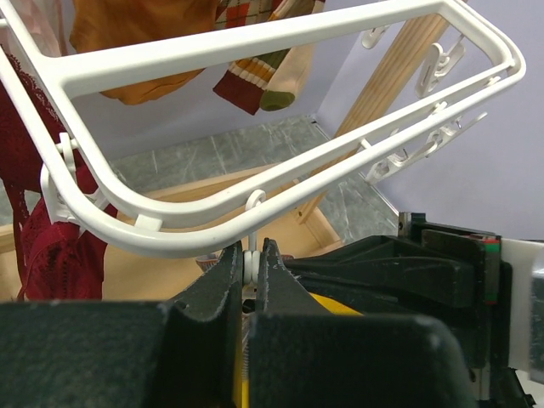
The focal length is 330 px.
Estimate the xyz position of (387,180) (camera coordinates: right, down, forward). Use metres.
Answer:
(0.326, -0.072, 0.932)

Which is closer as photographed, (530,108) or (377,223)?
(530,108)

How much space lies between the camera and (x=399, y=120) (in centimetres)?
18.4

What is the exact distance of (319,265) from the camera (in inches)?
8.57

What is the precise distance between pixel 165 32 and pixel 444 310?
439 mm

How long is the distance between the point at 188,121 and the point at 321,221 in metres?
0.36

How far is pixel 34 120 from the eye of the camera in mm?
128

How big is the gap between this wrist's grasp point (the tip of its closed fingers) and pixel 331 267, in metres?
0.08

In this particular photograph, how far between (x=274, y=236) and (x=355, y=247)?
0.45 metres

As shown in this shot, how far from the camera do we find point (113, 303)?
34mm

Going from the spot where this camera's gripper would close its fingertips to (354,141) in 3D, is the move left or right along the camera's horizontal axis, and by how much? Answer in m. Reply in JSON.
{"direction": "right", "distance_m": 0.048}

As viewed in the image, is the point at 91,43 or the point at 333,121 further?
the point at 333,121

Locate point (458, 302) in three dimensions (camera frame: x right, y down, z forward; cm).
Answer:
(8.7, 4.5, 15.3)

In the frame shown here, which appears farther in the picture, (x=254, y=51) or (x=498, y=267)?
(x=254, y=51)

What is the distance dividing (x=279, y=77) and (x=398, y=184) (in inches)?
23.86

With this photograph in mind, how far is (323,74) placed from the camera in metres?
0.89

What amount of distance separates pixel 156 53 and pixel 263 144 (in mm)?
696

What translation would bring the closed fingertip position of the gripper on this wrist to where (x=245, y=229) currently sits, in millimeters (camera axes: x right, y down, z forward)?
(-4, -9, -23)

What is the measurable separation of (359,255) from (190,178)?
54.0 centimetres

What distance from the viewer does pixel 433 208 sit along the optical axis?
2.811 feet

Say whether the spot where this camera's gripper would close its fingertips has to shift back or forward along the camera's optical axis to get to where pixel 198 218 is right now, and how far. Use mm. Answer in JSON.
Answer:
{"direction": "back", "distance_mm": 24}

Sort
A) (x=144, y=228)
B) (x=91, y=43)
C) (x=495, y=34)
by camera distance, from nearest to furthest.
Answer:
(x=144, y=228)
(x=495, y=34)
(x=91, y=43)

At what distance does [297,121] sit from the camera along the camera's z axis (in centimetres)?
96.2

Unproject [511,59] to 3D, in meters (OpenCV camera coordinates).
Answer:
(0.177, -0.108, 0.243)

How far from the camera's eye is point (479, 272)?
6.06 inches

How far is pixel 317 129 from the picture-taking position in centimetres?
97.5

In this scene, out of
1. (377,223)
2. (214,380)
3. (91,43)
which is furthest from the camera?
(377,223)
